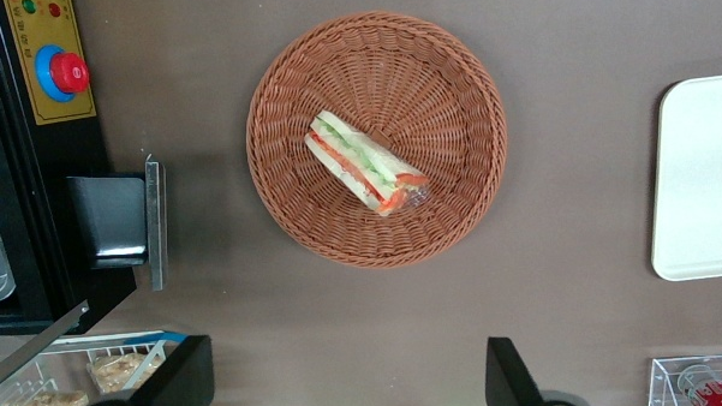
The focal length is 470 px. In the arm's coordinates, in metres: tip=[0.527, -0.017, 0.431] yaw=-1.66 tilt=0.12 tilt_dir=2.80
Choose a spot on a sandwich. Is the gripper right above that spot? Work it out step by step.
Sandwich: pixel (363, 161)
Where the gripper would land: (383, 156)
Error right in the picture ≈ -0.021 m
Error up in the picture ≈ -0.005 m
Picture right, in the arm's axes = (cos(yaw), sin(yaw)) = (cos(-1.66), sin(-1.66)) = (-0.089, -0.996)
Picture up, in the arm's axes = (-sin(yaw), cos(yaw)) = (0.996, -0.089)
Move = error right * picture right + error up * picture up = -0.021 * (-0.089, -0.996) + (-0.005) * (0.996, -0.089) = (-0.003, 0.021) m
New position = tip + move = (0.527, -0.017) + (-0.003, 0.021) = (0.524, 0.004) m
Length of the move = sqrt((-0.003)^2 + 0.021^2) = 0.021 m
Lined up (within 0.02 m)? 0.021 >= 0.02, so no
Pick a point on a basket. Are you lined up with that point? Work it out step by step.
Basket: pixel (443, 94)
Where the gripper would land: (383, 156)
Error right in the picture ≈ 0.069 m
Error up in the picture ≈ 0.058 m
Picture right, in the arm's axes = (cos(yaw), sin(yaw)) = (cos(-1.66), sin(-1.66)) = (-0.089, -0.996)
Picture up, in the arm's axes = (-sin(yaw), cos(yaw)) = (0.996, -0.089)
Move = error right * picture right + error up * picture up = 0.069 * (-0.089, -0.996) + 0.058 * (0.996, -0.089) = (0.052, -0.074) m
New position = tip + move = (0.527, -0.017) + (0.052, -0.074) = (0.579, -0.091) m
Length of the move = sqrt(0.052^2 + (-0.074)^2) = 0.090 m
Lined up (within 0.02 m)? 0.090 >= 0.02, so no
